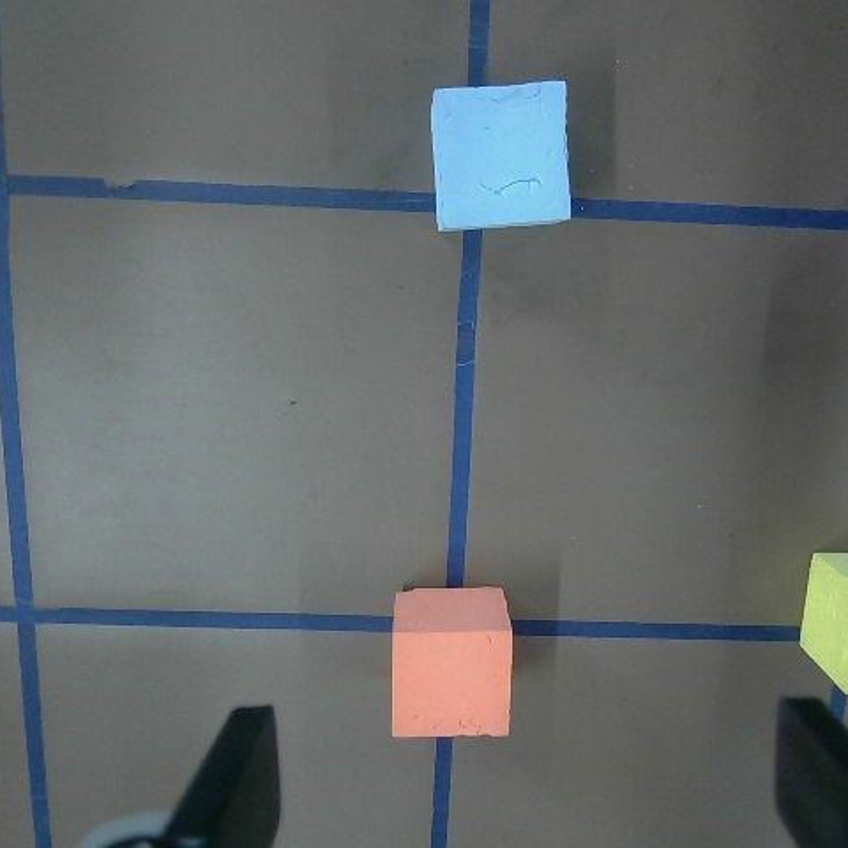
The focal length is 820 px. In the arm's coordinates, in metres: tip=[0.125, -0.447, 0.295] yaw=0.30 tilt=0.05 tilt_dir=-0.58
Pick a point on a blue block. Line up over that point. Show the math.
Blue block: at (499, 133)
Where the gripper would land: (466, 446)
Offset right in the image ~ 0.016 m
Offset up in the image ~ 0.155 m
Image right, in the arm's axes = (cos(yaw), sin(yaw)) = (cos(0.30), sin(0.30)) = (0.955, 0.296)
Image up, in the arm's axes = (-sin(yaw), cos(yaw)) = (-0.296, 0.955)
Move = offset right * image right + offset up * image up = 0.016 * (0.955, 0.296) + 0.155 * (-0.296, 0.955) = (-0.031, 0.153) m
Target = tip + move = (0.125, -0.447) + (-0.031, 0.153) = (0.094, -0.294) m
Distance to move = sqrt((-0.031)**2 + 0.153**2) = 0.156 m
Lined up before the move (within 0.02 m)? 0.156 >= 0.02, so no
